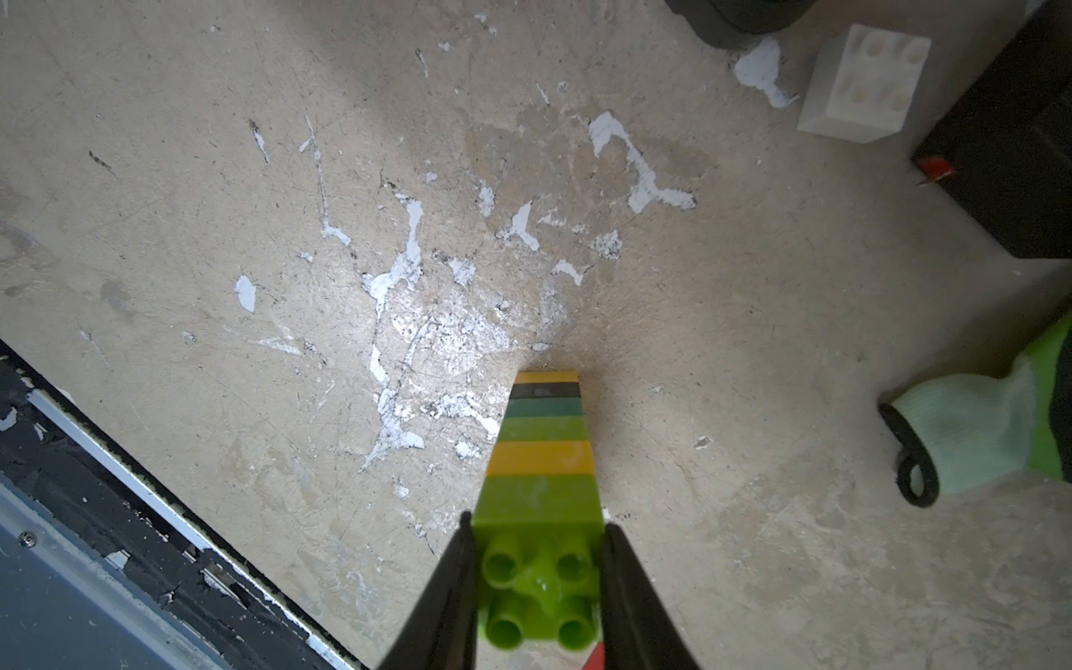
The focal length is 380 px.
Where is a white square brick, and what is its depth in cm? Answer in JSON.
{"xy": [858, 88], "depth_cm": 14.9}
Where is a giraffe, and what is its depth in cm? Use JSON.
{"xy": [545, 458], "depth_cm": 11.3}
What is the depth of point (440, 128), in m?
0.18
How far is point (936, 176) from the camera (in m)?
0.17
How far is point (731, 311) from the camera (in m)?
0.19
